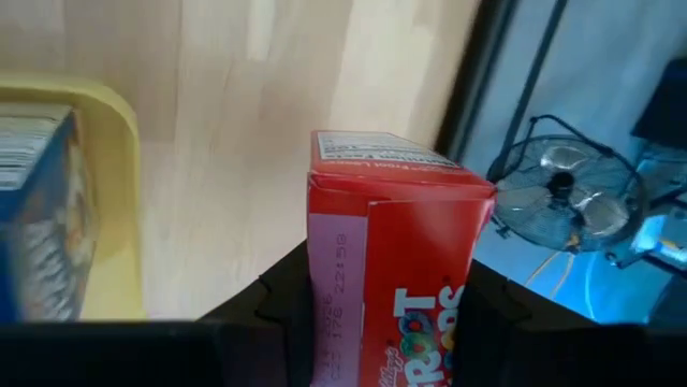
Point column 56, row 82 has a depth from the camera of 16.3 cm.
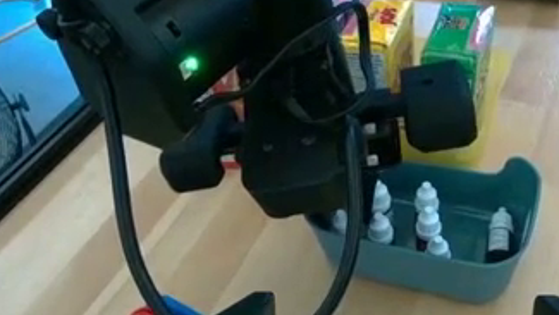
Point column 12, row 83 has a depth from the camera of 249.2 cm.
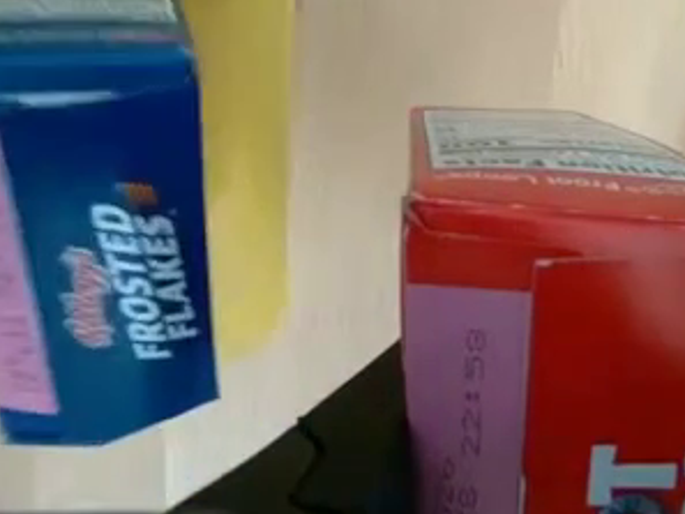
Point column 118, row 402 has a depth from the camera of 14.4 cm.
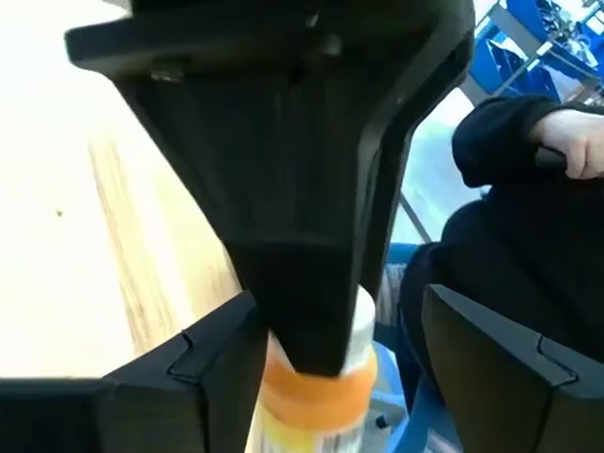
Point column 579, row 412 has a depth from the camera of 5.2 cm.
